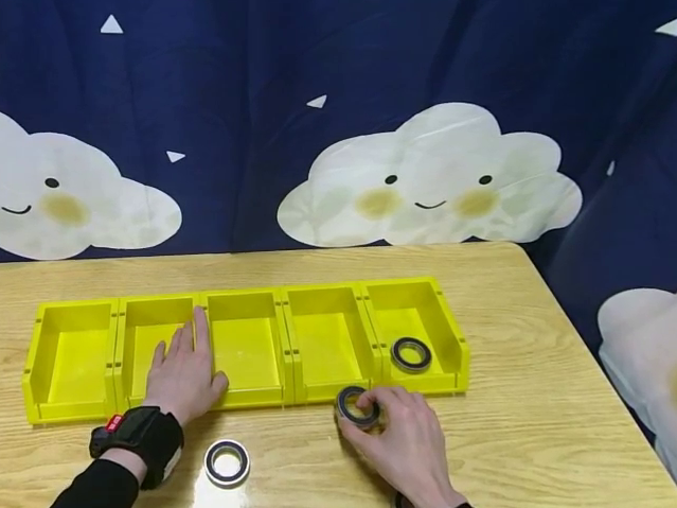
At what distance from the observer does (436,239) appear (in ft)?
2.852

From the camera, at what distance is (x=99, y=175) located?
63.0 cm

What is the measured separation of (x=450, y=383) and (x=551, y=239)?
0.343m

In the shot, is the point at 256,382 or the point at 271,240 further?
the point at 271,240

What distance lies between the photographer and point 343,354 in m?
0.728

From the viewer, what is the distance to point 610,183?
74.7cm

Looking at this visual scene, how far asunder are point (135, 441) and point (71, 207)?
0.396 m

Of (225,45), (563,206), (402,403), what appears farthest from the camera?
(563,206)

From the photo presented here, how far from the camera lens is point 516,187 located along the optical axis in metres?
0.806

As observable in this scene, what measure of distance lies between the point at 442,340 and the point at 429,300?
0.192 ft

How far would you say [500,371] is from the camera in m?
0.730

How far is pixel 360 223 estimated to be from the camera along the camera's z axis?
2.647 feet

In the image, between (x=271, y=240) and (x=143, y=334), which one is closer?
(x=143, y=334)

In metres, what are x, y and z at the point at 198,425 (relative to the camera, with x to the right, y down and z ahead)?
(-0.171, 0.232, 0.621)

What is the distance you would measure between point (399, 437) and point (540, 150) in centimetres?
45.7

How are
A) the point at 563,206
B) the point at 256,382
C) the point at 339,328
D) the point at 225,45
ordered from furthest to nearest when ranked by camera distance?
the point at 563,206, the point at 339,328, the point at 256,382, the point at 225,45

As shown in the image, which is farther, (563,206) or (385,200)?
(563,206)

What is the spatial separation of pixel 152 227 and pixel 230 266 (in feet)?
0.468

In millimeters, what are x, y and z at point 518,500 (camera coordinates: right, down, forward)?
(185, 292, 641)

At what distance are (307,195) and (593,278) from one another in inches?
16.07

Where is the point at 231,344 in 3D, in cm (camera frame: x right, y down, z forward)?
(-14.6, 13.7, 69.4)

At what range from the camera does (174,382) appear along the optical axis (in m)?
0.530

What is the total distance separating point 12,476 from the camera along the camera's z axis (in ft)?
1.782
